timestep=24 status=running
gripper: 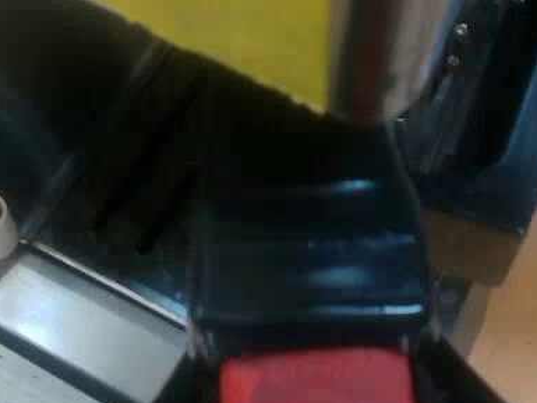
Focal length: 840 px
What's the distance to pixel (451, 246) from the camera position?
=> 6.3 inches.
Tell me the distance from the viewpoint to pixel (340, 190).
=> 3.7 inches.
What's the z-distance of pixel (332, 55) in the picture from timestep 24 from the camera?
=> 2.6 inches.
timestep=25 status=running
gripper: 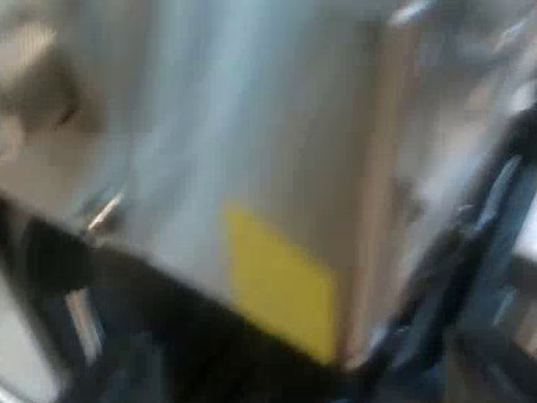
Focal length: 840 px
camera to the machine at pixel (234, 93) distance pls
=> 5.5 inches.
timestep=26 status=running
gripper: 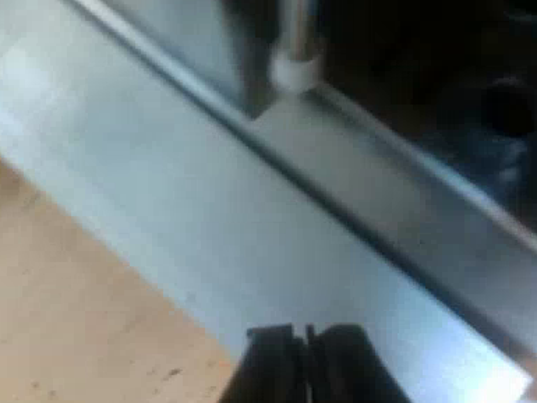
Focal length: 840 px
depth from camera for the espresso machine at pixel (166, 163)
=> 10.0 inches.
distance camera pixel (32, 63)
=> 10.3 inches.
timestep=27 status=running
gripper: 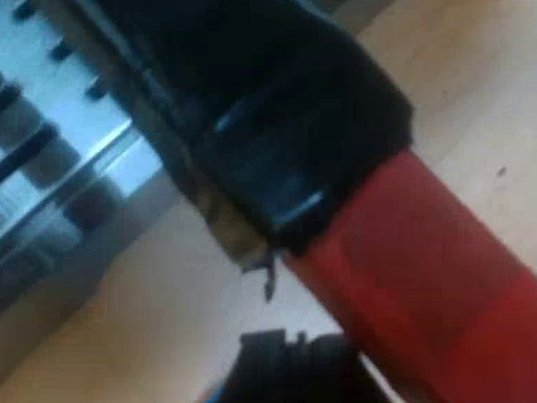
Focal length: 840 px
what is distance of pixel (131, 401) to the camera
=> 11.2 inches.
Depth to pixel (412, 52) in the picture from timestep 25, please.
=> 4.5 inches.
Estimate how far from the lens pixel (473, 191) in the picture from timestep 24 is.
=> 6.0 inches.
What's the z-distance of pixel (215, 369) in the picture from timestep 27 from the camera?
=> 11.5 inches.
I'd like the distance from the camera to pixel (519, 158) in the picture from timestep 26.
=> 9.7 inches.
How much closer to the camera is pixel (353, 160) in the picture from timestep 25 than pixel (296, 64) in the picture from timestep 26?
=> 3.3 inches.
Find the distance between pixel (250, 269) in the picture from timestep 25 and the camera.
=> 7.1 inches.
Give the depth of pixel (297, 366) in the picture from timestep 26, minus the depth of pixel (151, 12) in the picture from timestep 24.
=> 1.1 inches.
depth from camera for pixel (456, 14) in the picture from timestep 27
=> 13.3 inches.
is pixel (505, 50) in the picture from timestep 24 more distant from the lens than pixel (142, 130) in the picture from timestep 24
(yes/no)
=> No.
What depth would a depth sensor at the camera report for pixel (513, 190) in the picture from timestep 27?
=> 12.8 inches.
